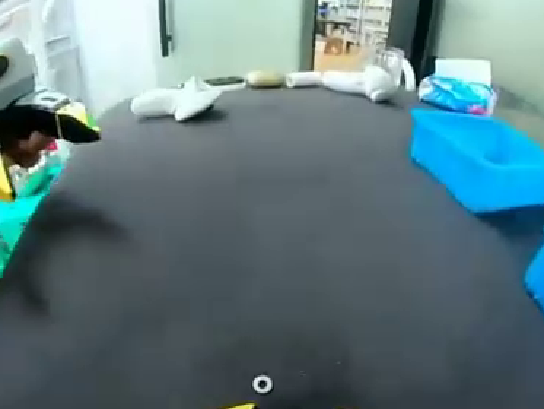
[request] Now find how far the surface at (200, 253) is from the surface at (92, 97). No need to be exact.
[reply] I'd say 183 cm.
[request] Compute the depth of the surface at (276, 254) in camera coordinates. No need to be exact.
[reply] 19 cm.
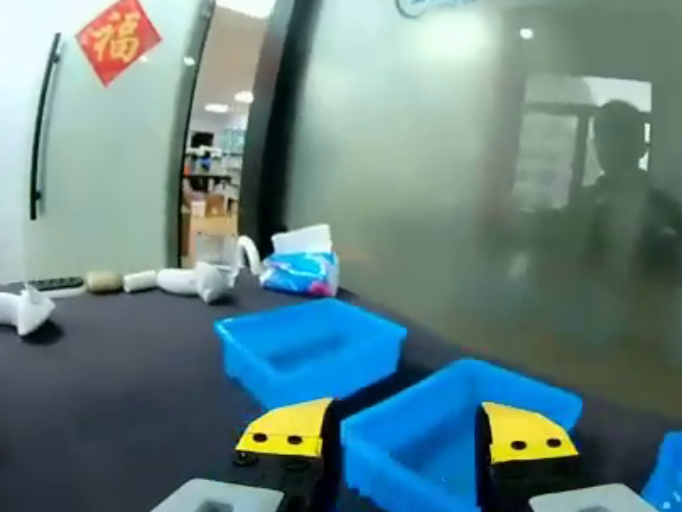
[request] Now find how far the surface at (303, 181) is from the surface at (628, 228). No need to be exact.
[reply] I'd say 61 cm.
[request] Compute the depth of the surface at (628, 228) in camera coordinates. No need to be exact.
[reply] 29 cm.
